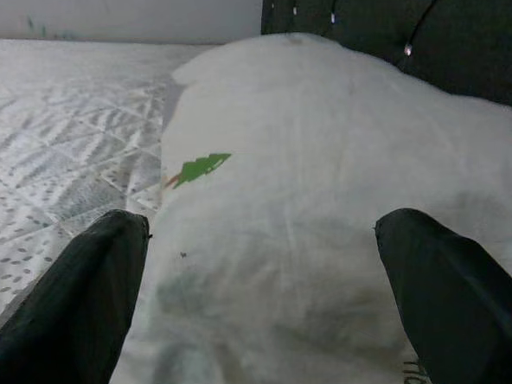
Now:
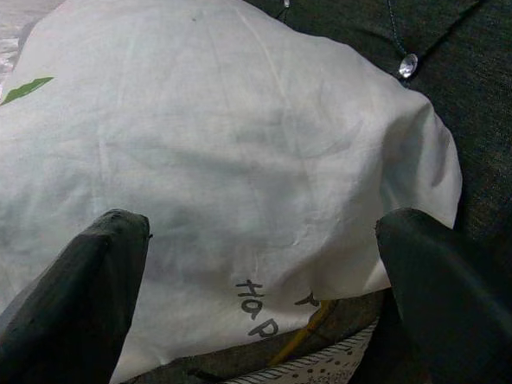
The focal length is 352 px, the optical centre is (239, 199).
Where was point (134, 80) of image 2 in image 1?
[310, 160]
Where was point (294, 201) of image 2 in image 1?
hidden
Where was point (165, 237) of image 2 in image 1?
[344, 314]
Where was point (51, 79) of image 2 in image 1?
[229, 155]
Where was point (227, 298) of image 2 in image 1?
[392, 374]
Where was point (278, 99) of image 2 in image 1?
[459, 180]
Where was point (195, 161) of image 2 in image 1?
hidden
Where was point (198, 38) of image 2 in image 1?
[360, 113]
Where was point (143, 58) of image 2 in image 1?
[313, 136]
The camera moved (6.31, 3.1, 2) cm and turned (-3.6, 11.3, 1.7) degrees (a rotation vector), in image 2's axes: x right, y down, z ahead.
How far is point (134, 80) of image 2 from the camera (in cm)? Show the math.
In image 1: (310, 160)
Lens distortion: small
Corrected for the turn = (310, 160) rotated by (3.6, -11.3, -1.7) degrees = (238, 137)
Shift in x = 238 - 134 = 104 px
Pixels from centre = 238 - 239 = -1 px
Depth = (focal length * move right - pixels from centre * move ahead) / shift = (352 * 6.31 - (-1) * 2) / 104 = (2221.12 - (-2)) / 104 = 2223.12 / 104 = 21.4 cm
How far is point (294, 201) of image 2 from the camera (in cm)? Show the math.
In image 1: hidden, so can't triangulate
Depth: about 19.7 cm
